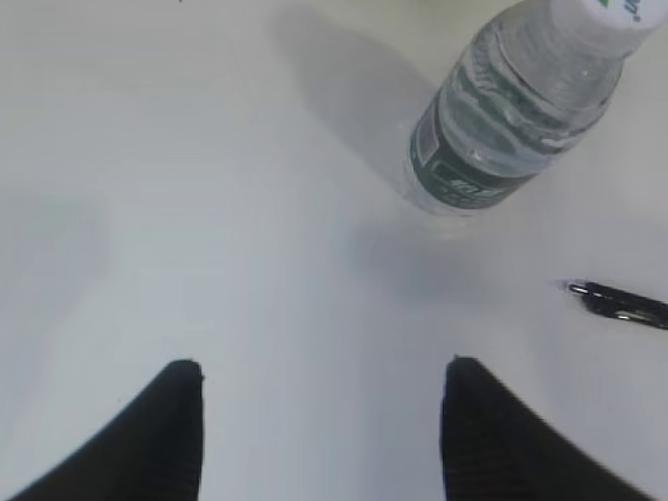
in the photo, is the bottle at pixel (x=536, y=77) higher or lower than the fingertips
Higher
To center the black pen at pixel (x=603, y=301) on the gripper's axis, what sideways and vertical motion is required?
15.0cm to the right; 8.4cm down
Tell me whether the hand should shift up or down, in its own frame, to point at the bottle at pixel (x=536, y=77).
Up
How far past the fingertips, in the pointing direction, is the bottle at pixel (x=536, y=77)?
Approximately 12.8cm
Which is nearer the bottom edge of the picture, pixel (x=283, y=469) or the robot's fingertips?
Pixel (x=283, y=469)
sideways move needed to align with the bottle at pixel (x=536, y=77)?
7.4cm to the right
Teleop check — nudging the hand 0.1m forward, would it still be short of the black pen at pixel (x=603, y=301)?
Yes
